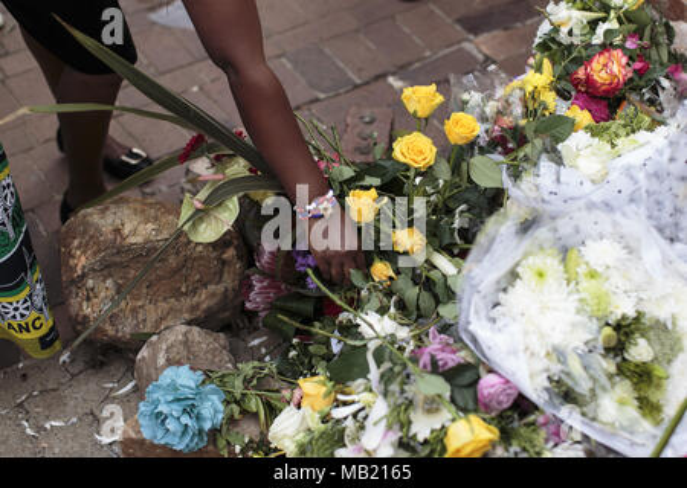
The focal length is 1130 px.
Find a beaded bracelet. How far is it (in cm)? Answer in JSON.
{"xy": [318, 208], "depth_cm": 161.0}
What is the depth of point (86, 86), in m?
1.886
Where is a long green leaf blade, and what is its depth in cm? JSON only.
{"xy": [211, 200], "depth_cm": 168.6}
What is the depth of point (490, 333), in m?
1.426
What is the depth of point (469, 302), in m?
1.437
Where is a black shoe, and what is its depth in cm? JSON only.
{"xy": [119, 163], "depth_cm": 223.2}
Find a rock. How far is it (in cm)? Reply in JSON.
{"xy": [164, 287], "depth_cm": 184.2}
